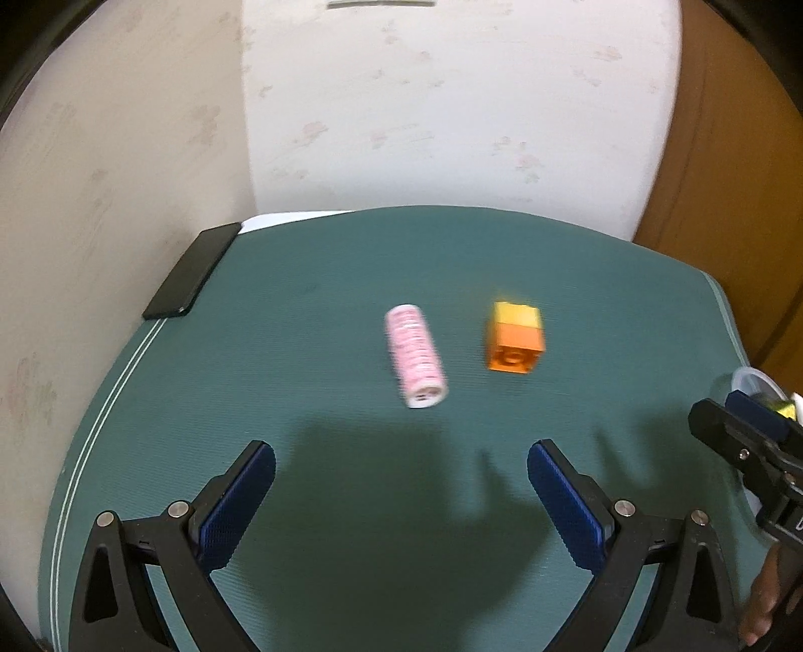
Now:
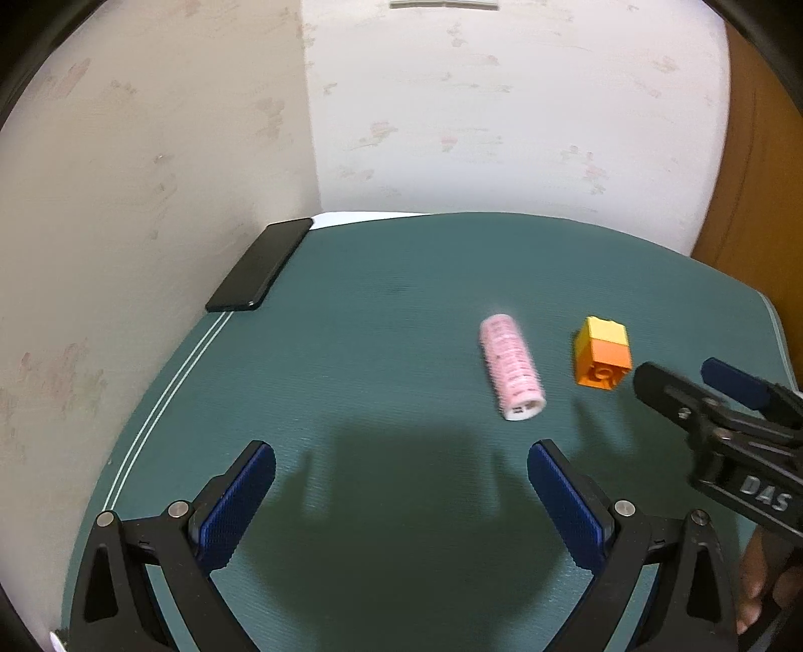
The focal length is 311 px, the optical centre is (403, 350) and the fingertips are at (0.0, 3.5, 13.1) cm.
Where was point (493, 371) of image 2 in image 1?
[394, 361]
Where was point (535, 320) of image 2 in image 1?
[444, 309]
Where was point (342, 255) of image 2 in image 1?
[264, 257]
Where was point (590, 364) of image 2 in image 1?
[498, 349]
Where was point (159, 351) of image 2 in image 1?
[102, 361]
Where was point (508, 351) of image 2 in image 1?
[409, 340]
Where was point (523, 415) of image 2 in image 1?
[427, 402]
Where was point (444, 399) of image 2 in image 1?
[349, 390]
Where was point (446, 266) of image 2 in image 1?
[360, 262]
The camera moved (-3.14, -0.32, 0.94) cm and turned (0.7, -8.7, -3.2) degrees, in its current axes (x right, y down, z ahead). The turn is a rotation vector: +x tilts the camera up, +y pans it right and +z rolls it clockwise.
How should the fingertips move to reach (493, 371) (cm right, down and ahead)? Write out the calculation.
Same point in image 1: (394, 361)
Lens distortion: small
Without the rotation = (394, 361) rotated by (-0.7, 8.7, 3.2) degrees = (441, 366)
Shift in x = 441 − 493 = -52 px
Pixels from centre = 441 − 403 = 38 px
Depth = (focal length × move right − pixels from centre × move ahead) / shift = (311 × (-3.14) − 38 × 0.94) / (-52) = (-976.54 − 35.72) / (-52) = -1012.26 / (-52) = 19.5 cm
Right of the camera ≈ 5.8 cm
Down from the camera ≈ 1.4 cm
From the fingertips = (right, down, depth) − fingertips = (5.8, 1.4, 19.5) − (0.0, 3.5, 13.1) = (5.8, -2.1, 6.4) cm
Would the fingertips close on that exact spot? no
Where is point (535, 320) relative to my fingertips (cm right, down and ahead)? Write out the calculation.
Same point in image 1: (444, 309)
Lens distortion: too large to triangulate
Estimated depth ≈ 22.8 cm
Right of the camera ≈ 10.4 cm
Down from the camera ≈ -2.4 cm
From the fingertips = (right, down, depth) − fingertips = (10.4, -2.4, 22.8) − (0.0, 3.5, 13.1) = (10.4, -5.9, 9.7) cm
Would the fingertips close on that exact spot? no
